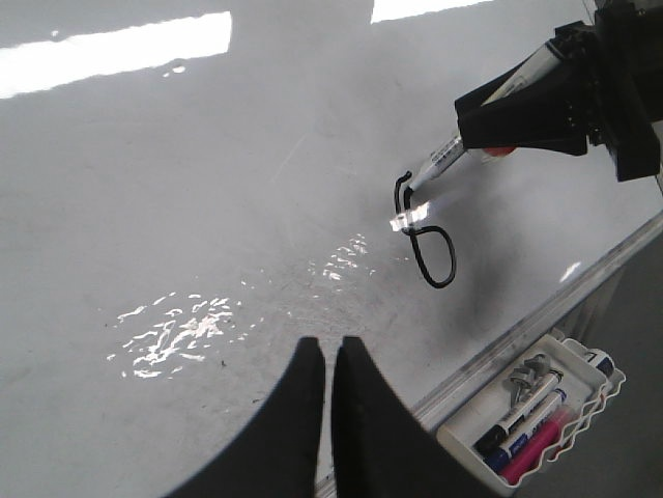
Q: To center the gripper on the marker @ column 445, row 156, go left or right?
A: right
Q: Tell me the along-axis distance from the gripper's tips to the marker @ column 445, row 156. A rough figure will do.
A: 24 cm
